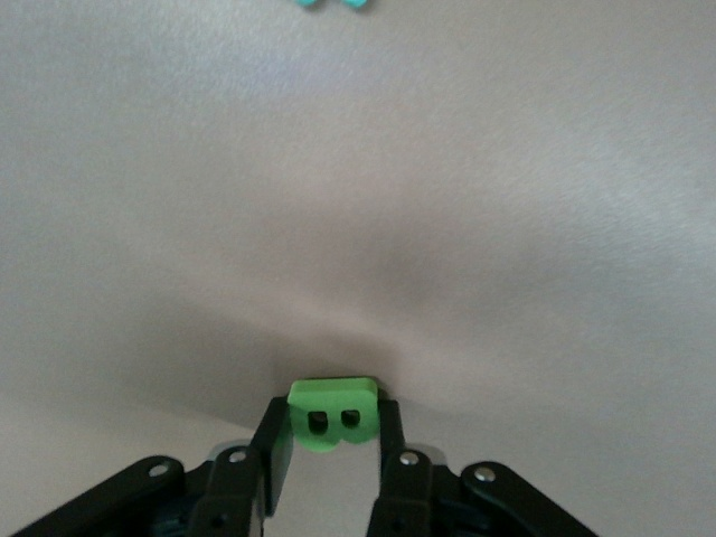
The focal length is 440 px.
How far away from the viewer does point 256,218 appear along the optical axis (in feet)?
0.464

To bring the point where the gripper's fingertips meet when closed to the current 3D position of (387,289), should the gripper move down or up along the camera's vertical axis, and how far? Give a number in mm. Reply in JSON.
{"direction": "up", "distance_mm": 57}

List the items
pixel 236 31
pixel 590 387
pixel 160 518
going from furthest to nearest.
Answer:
pixel 590 387 > pixel 236 31 > pixel 160 518

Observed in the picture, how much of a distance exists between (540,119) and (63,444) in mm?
209

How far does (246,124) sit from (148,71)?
33mm

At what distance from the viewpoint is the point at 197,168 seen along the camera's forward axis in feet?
0.451

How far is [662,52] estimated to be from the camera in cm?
12.3

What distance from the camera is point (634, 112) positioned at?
0.420 feet

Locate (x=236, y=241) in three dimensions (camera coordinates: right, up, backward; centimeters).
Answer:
(-4.1, 1.1, -14.4)

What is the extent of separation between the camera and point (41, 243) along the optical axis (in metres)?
0.146

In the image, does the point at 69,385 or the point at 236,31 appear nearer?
the point at 236,31

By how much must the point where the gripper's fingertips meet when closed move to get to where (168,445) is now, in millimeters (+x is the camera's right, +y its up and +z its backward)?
(-65, -5, -3)

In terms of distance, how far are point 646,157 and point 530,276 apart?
4.9cm

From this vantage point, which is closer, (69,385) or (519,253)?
(519,253)

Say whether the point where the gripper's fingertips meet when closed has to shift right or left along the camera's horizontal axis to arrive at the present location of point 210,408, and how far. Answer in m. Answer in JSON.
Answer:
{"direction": "left", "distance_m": 0.046}

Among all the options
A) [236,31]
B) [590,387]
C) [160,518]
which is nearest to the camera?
[160,518]

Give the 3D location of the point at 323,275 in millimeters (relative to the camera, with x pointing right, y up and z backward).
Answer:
(-13, -1, -146)

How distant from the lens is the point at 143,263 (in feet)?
0.483

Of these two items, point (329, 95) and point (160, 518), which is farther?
point (329, 95)

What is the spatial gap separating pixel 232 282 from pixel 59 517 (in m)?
0.076

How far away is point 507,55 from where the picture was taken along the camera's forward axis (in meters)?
0.125

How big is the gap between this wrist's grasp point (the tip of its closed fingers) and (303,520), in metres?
0.042

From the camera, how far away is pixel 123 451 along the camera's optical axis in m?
0.169

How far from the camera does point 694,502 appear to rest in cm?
16.5

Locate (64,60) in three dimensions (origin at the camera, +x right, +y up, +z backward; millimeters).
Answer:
(-90, 64, -130)

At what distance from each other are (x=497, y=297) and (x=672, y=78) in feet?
0.267
